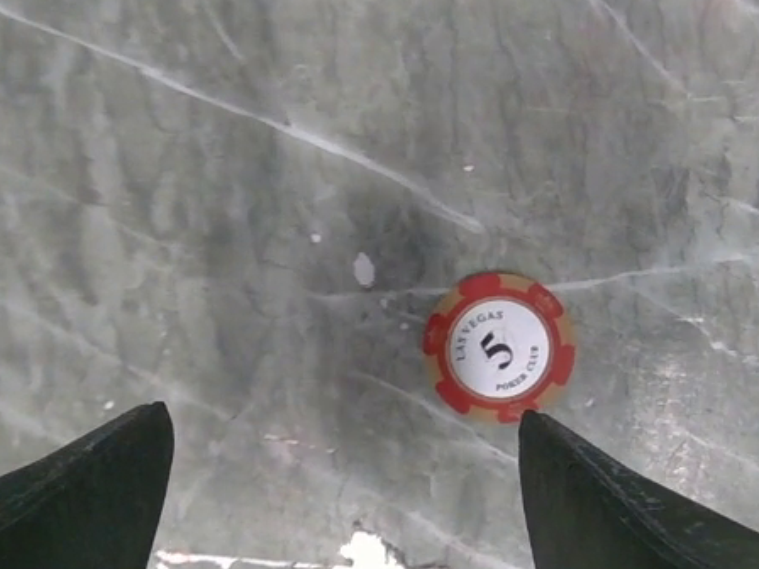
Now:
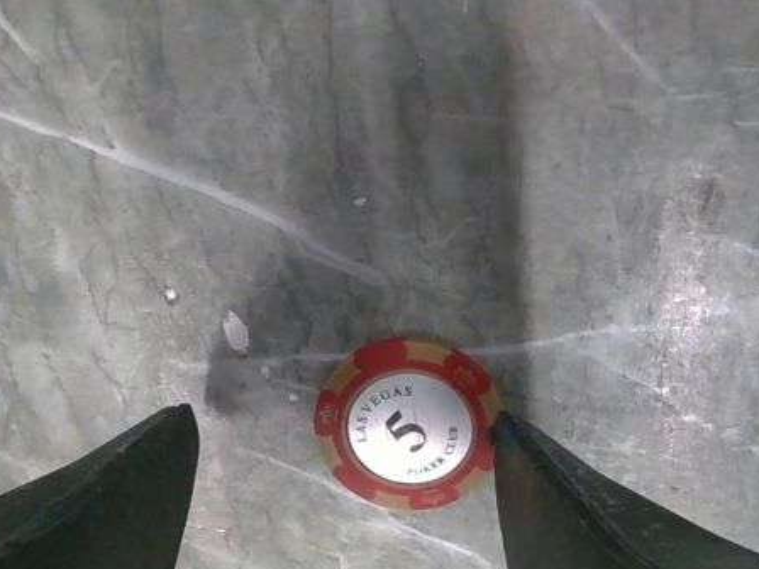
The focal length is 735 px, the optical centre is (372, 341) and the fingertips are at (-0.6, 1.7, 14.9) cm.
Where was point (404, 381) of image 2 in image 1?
[496, 306]
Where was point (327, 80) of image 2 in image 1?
[451, 82]
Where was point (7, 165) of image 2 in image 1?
[206, 136]
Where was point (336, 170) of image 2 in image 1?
[452, 145]
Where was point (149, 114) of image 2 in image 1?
[319, 102]
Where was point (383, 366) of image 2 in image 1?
[481, 294]
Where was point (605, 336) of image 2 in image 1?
[649, 275]
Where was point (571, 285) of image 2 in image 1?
[623, 234]
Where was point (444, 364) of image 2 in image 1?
[528, 292]
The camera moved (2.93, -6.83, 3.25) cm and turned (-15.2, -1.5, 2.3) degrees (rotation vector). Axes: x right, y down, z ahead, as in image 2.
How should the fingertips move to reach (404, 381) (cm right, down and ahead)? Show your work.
Same point in image 1: (496, 306)
Lens distortion: small
Without the rotation = (496, 306) rotated by (15.2, 1.5, -2.3) degrees = (517, 97)
Disparity in y = 97 − 381 = -284 px
Pixels from centre = 97 − 341 = -244 px
Depth = (focal length × move down − pixels from centre × move ahead) ÷ disparity = (735 × (-6.83) − (-244) × 3.25) ÷ (-284) = (-5020.05 − (-793)) ÷ (-284) = -4227.05 ÷ (-284) = 14.9 cm
Right of the camera = (x − centre x) × depth ÷ focal length = (404 − 372) × 14.9 ÷ 735 = 0.6 cm
Down from the camera = (y − centre y) × depth ÷ focal length = (381 − 341) × 14.9 ÷ 735 = 0.8 cm
From the fingertips = (right, down, depth) − fingertips = (0.6, 0.8, 14.9) − (-0.6, 1.7, 14.9) = (1.2, -0.9, 0.0) cm
Would closing now pinch that exact spot? maybe
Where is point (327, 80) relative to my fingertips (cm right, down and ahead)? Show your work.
Same point in image 1: (451, 82)
Lens distortion: small
Without the rotation = (451, 82) rotated by (15.2, 1.5, -2.3) degrees = (467, -172)
Disparity in y = -172 − 80 = -252 px
Pixels from centre = -172 − 341 = -513 px
Depth = (focal length × move down − pixels from centre × move ahead) ÷ disparity = (735 × (-6.83) − (-513) × 3.25) ÷ (-252) = (-5020.05 − (-1667.25)) ÷ (-252) = -3352.8 ÷ (-252) = 13.3 cm
Right of the camera = (x − centre x) × depth ÷ focal length = (327 − 372) × 13.3 ÷ 735 = -0.8 cm
Down from the camera = (y − centre y) × depth ÷ focal length = (80 − 341) × 13.3 ÷ 735 = -4.7 cm
From the fingertips = (right, down, depth) − fingertips = (-0.8, -4.7, 13.3) − (-0.6, 1.7, 14.9) = (-0.2, -6.4, -1.6) cm
Would closing now pinch that exact spot? no
